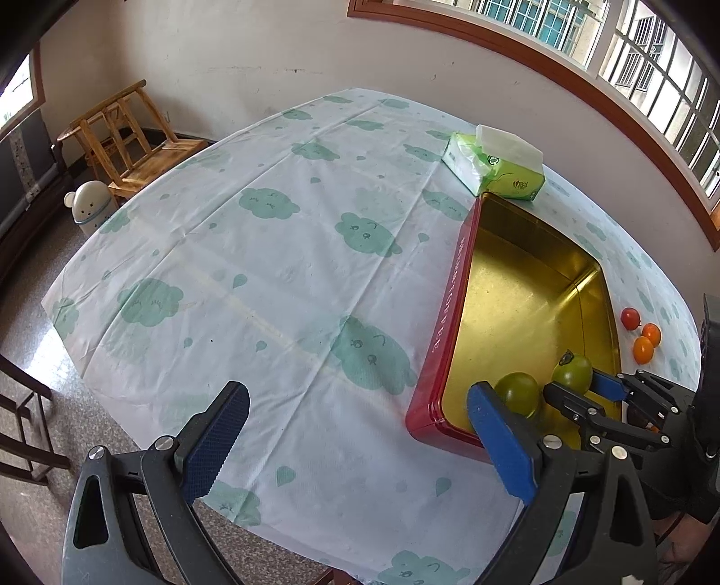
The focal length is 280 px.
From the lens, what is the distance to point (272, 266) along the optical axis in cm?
21.7

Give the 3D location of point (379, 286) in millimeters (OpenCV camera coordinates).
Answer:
(17, -16, 221)

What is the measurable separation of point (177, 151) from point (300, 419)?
3.970ft

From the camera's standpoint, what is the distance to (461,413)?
17.5cm

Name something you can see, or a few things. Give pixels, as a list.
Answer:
- wooden chair (131, 140)
- tin (443, 315)

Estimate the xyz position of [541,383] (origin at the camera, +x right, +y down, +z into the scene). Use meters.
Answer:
(0.159, 0.067, 0.196)

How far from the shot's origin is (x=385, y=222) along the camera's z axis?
0.263 metres

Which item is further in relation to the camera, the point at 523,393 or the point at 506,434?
the point at 523,393

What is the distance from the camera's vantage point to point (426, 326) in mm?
209

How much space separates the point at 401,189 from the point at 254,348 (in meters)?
0.236

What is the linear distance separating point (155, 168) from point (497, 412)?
1.235m

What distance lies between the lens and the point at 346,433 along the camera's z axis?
16.0cm

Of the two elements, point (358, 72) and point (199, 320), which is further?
point (358, 72)

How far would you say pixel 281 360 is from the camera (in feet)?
0.584

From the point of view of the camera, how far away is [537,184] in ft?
1.036

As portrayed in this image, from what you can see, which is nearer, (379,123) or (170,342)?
(170,342)

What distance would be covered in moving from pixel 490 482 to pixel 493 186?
33.3 cm

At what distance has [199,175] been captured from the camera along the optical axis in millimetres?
272
